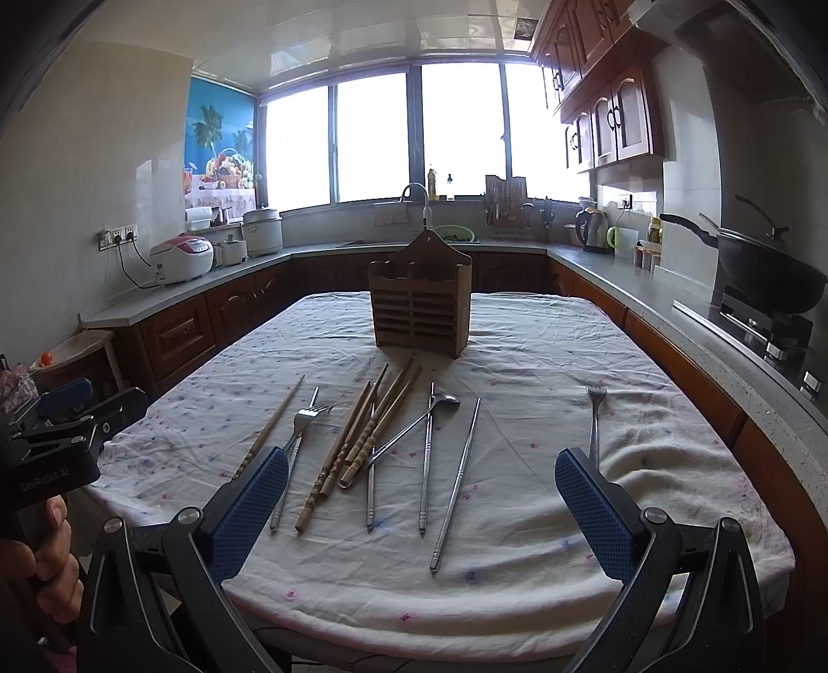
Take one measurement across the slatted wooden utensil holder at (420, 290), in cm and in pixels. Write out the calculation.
Physical size ≈ 19.2 cm
Opposite edges: (416, 348), (422, 231)
Apparent size = √((422 − 416)² + (348 − 231)²) = 117 px
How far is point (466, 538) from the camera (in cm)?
20.2
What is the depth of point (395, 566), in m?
0.18
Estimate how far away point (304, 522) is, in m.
0.21
